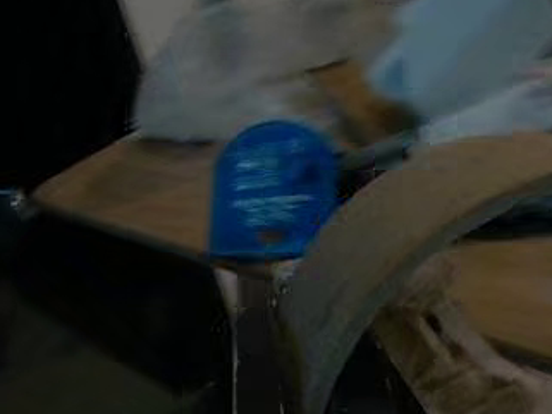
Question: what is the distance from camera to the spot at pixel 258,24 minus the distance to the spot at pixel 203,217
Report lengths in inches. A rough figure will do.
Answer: 4

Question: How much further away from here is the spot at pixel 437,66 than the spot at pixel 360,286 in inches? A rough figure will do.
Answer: 14

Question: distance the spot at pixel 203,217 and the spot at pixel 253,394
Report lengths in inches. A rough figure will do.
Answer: 15

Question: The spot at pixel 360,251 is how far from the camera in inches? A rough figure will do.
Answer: 3

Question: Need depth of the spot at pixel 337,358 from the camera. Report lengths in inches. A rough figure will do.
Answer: 3

